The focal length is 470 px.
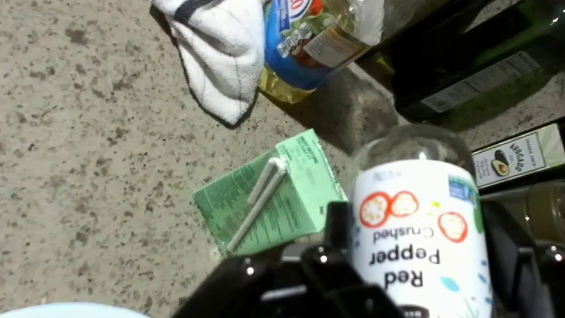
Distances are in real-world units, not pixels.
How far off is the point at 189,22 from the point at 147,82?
59 millimetres

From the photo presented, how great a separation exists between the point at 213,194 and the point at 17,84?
146 millimetres

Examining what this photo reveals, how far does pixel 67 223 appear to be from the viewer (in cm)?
31.8

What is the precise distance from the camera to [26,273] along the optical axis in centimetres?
29.5

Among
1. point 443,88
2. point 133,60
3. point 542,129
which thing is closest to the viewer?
point 133,60

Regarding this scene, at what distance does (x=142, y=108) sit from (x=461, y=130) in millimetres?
416

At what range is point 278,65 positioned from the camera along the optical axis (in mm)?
431

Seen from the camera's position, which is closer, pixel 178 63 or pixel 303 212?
pixel 303 212

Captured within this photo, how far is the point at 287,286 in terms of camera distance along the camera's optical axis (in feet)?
0.388

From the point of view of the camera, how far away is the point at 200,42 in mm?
398

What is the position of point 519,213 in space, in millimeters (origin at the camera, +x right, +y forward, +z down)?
(238, 452, 55)

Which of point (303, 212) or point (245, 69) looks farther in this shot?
point (245, 69)

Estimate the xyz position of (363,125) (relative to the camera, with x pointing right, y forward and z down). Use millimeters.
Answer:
(95, 547, -39)

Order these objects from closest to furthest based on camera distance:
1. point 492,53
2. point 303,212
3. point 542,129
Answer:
point 303,212
point 542,129
point 492,53

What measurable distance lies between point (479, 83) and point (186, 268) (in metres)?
0.395

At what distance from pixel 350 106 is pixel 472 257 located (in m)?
0.420

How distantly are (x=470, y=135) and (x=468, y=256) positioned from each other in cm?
50.4

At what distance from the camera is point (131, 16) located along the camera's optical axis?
1.306ft

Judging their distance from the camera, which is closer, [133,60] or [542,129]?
[133,60]

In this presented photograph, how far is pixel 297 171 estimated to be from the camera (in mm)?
302

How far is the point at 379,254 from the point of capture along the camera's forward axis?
13.7 cm

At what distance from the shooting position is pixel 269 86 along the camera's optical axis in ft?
1.495

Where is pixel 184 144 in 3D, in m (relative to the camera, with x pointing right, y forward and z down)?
(-0.078, 0.390, -0.012)
